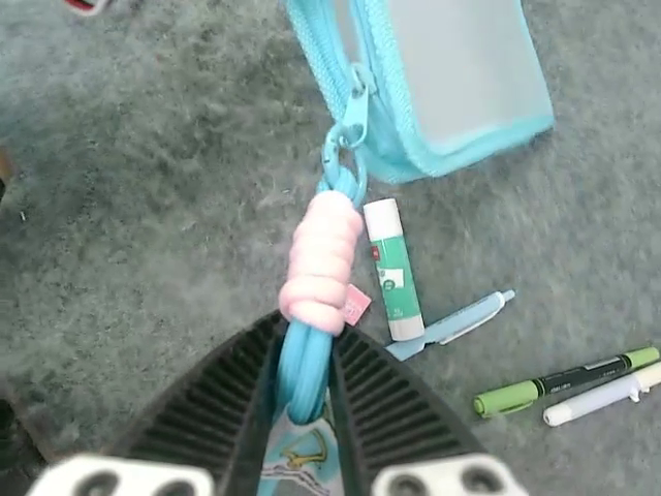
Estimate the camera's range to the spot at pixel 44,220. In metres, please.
around 0.244 metres

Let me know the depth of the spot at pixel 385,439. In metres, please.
around 0.088 metres

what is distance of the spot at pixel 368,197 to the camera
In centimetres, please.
around 28.3 centimetres

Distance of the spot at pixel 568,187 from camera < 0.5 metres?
yes

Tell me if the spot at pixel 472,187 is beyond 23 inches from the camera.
no

